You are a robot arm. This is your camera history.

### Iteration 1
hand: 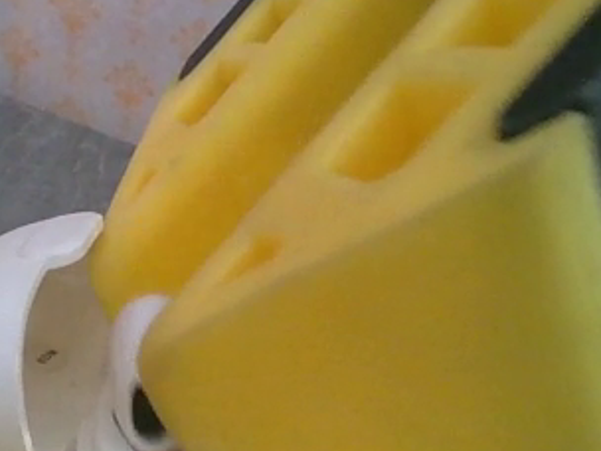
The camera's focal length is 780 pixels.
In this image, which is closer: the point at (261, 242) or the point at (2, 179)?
The point at (261, 242)

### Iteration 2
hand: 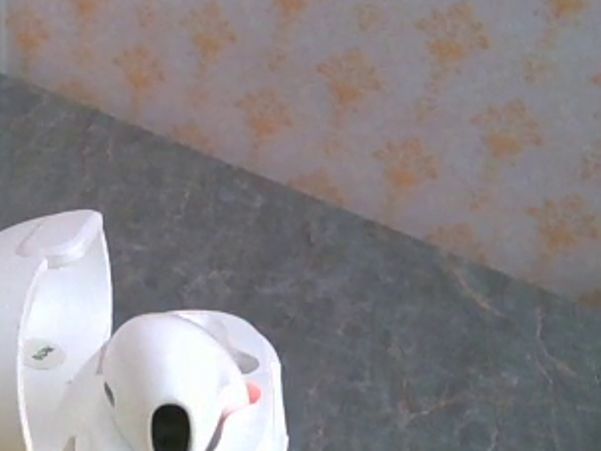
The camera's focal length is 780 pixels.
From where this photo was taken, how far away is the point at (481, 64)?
Around 0.677 m
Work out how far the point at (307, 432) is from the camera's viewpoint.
Around 0.493 m
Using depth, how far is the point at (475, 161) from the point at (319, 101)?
Around 0.148 m
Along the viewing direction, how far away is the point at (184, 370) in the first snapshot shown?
Around 0.063 m
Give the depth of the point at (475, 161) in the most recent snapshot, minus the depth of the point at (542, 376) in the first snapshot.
0.663 m
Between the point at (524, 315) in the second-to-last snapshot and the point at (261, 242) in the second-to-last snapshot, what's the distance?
Around 0.021 m
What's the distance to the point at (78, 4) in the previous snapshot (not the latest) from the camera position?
Around 0.769 m
